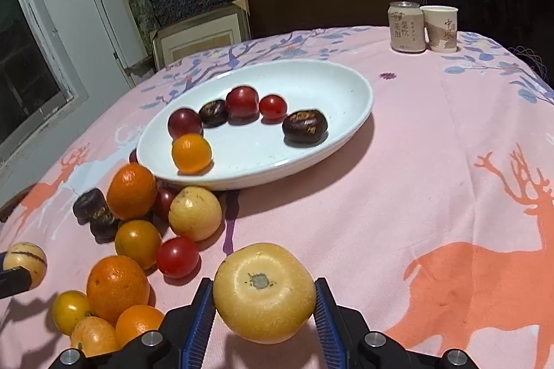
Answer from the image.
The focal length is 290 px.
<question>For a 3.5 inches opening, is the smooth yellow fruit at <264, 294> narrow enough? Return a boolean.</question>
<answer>true</answer>
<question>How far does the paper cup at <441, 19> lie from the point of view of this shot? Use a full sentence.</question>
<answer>The scene depth at the paper cup at <441, 19> is 12.7 inches.</answer>
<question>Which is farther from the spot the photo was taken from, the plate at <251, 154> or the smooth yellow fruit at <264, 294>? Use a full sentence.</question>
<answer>Given the plate at <251, 154> and the smooth yellow fruit at <264, 294>, the farther one from the lens is the plate.</answer>
